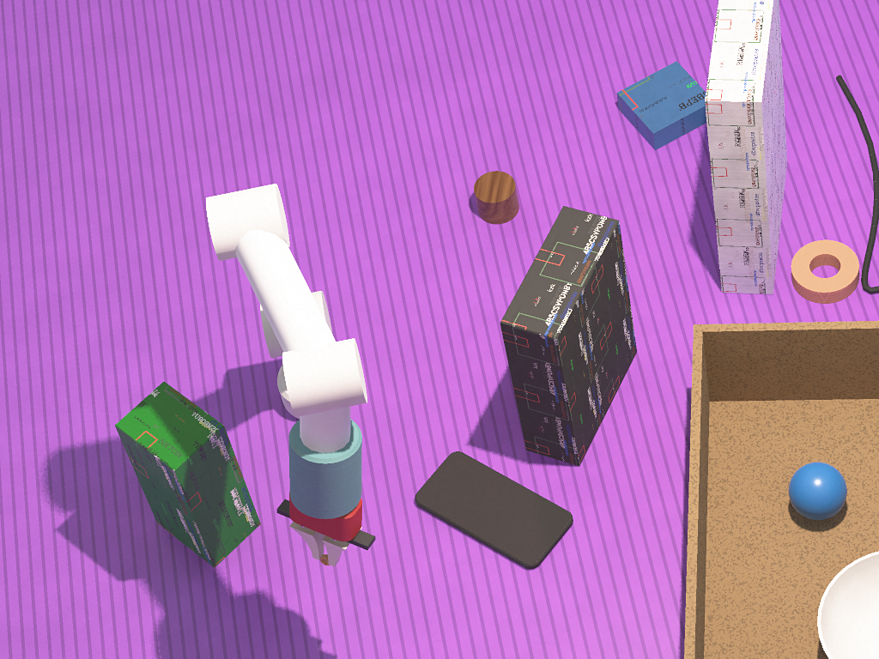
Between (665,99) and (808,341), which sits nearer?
(808,341)

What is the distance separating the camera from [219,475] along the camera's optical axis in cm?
236.1

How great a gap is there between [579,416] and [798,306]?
286 mm

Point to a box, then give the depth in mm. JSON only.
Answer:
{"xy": [747, 142], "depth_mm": 2358}

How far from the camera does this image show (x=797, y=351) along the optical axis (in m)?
2.390

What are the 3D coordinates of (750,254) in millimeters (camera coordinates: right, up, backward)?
(317, 77, -2495)

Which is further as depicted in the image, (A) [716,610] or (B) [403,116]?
(B) [403,116]

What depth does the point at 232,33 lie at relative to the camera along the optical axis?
2892 millimetres

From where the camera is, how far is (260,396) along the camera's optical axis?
2.560m

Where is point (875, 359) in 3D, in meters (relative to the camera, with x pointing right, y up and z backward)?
(0.425, -0.029, -2.390)

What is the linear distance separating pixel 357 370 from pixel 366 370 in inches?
18.81

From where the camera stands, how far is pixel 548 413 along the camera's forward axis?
2.393 meters

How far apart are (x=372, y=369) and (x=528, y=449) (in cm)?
20.2

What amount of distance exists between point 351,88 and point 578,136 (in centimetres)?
27.8

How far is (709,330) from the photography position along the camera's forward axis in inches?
93.59

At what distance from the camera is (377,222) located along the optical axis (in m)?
2.681

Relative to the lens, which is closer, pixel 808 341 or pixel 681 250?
pixel 808 341

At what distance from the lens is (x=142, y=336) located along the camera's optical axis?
263.1cm
